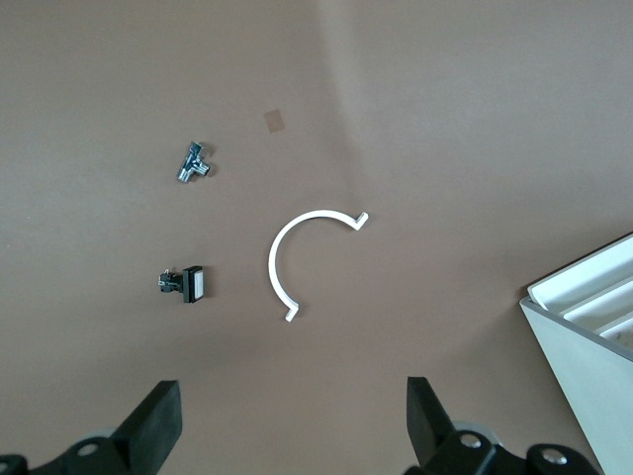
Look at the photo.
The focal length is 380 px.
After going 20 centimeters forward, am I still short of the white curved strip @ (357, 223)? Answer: yep
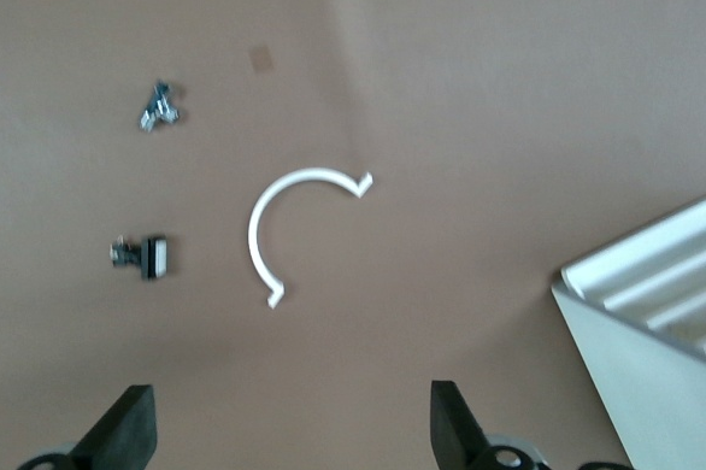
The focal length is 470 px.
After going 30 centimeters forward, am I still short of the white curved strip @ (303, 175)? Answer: yep
